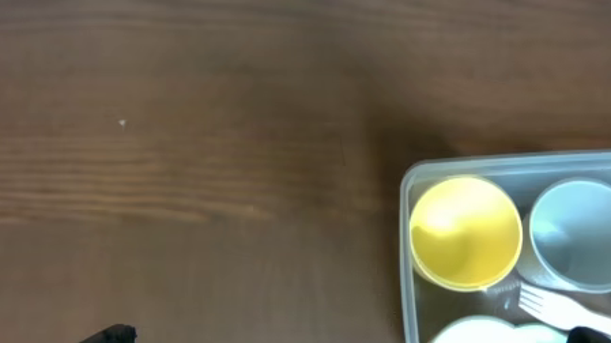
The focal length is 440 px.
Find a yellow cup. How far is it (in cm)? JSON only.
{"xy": [466, 222], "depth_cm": 35.2}
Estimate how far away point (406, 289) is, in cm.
27.6
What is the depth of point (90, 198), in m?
0.391
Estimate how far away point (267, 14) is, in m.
0.443
